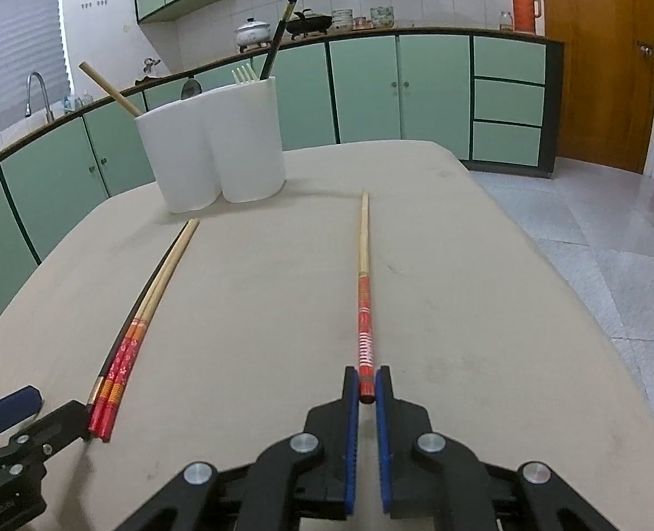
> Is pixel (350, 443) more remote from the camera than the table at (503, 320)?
no
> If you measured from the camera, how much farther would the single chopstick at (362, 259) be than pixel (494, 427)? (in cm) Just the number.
10.5
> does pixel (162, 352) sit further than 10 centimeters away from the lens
yes
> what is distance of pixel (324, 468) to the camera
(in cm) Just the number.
6.7
